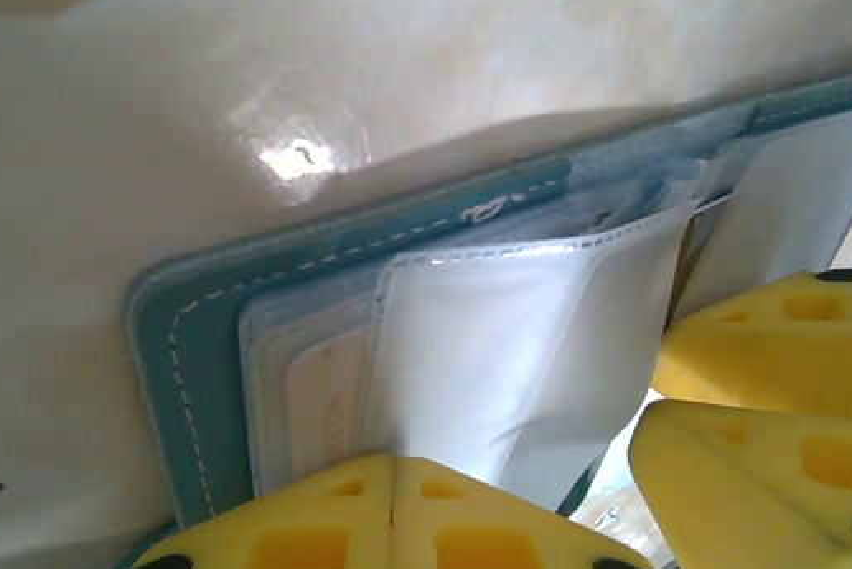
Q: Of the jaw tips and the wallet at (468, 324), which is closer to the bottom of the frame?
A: the jaw tips
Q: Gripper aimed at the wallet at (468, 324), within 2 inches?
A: yes
